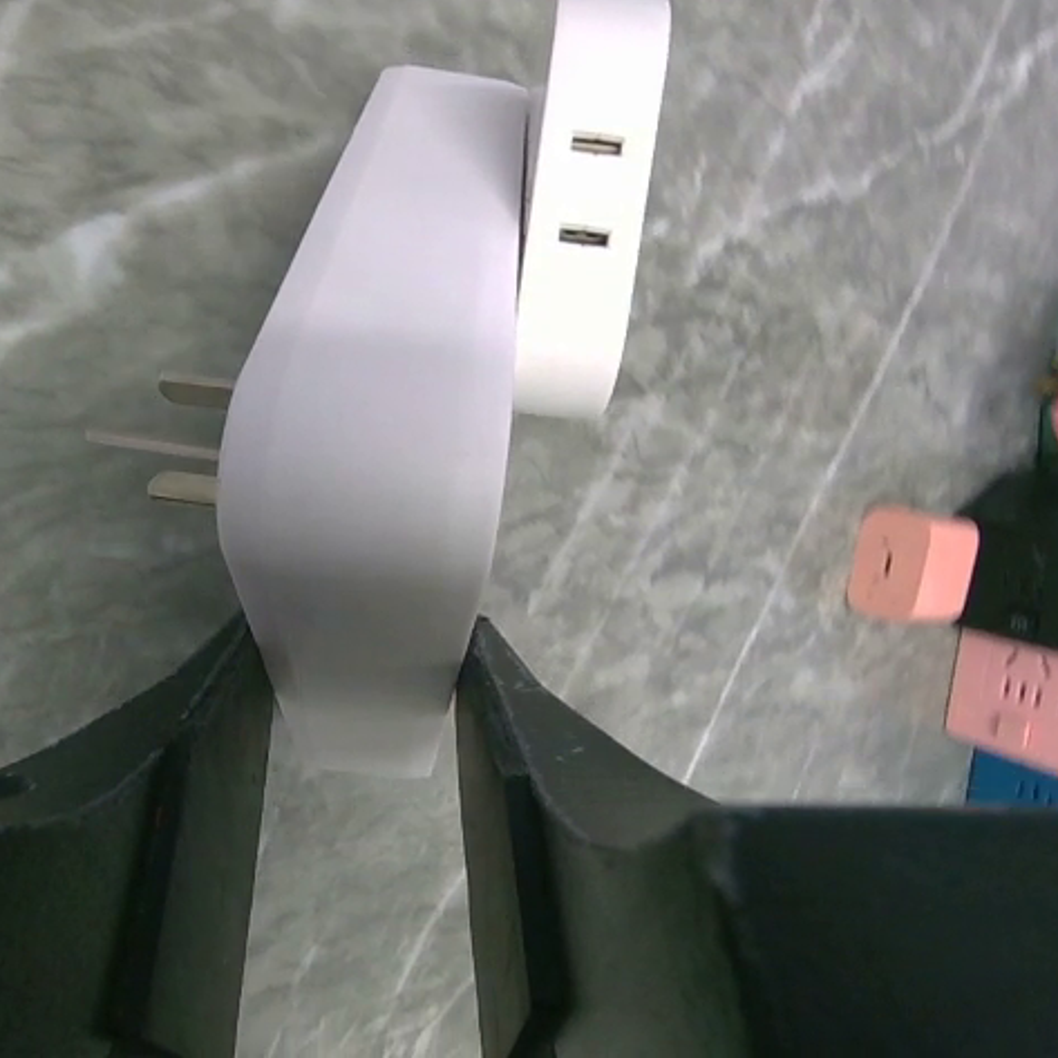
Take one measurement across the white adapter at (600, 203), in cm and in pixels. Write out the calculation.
Real span ≈ 1.6 cm
Opposite edges: (529, 192), (644, 210)
Span in the image = √((644 − 529)² + (210 − 192)²) = 116 px
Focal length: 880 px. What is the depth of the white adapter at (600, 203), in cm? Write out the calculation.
Distance = focal length × real span / span in the image = 880 × 1.6 / 116 = 12.1 cm
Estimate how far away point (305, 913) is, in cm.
22.7
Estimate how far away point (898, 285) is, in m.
0.328
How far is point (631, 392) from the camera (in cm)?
25.8
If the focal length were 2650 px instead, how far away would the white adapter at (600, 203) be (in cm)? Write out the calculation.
Distance = focal length × real span / span in the image = 2650 × 1.6 / 116 = 36.6 cm
